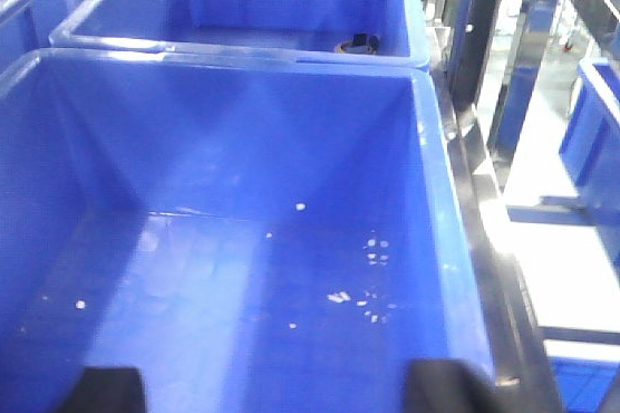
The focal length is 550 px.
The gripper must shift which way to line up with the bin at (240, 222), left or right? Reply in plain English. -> Relative to the gripper, the bin at (240, 222) is on the left.
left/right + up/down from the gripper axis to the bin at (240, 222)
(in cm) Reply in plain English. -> The in-plane displacement from the gripper axis to the bin at (240, 222) amounts to 1.8 cm to the left and 10.6 cm down.
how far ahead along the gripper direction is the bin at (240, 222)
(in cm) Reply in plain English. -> Measured along the approach axis, the fingertips are short of the bin at (240, 222) by 43.6 cm.
